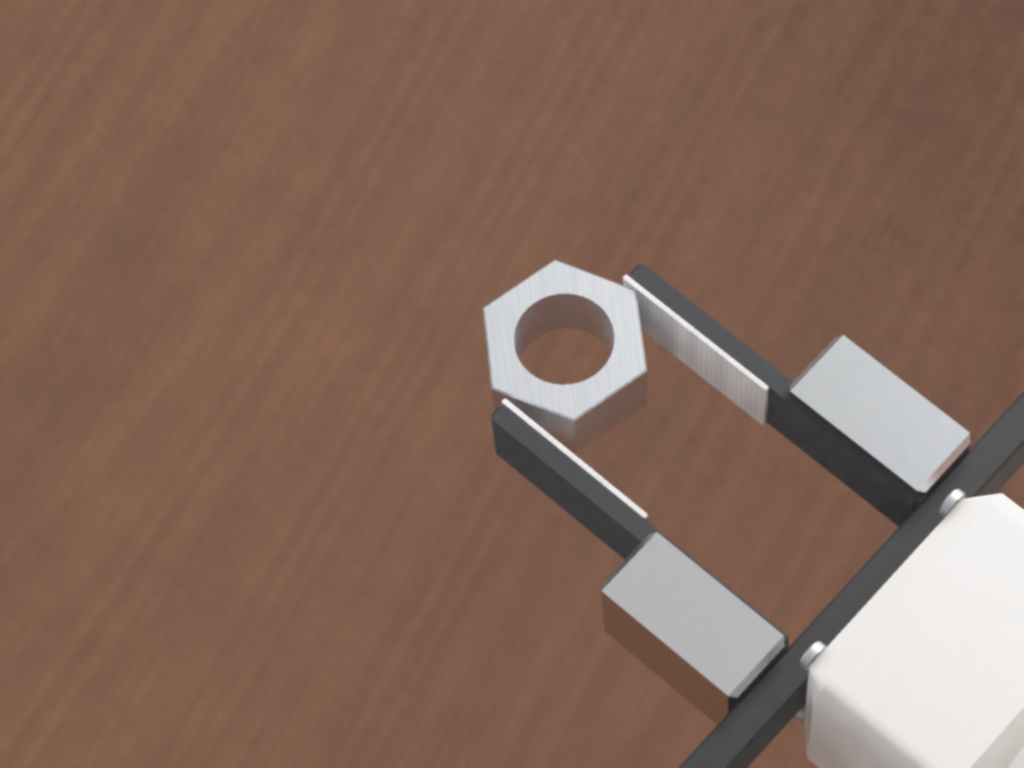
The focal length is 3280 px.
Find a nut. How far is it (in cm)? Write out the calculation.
Pixel: (574, 308)
Edges: (553, 261), (578, 451)
Apparent size = √((578 − 553)² + (451 − 261)²) = 192 px
Physical size ≈ 3.2 cm
Distance = focal length × physical size / apparent size = 3280 × 3.2 / 192 = 54.7 cm
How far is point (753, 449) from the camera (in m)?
1.339
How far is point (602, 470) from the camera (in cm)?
133.7
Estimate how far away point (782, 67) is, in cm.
140.0
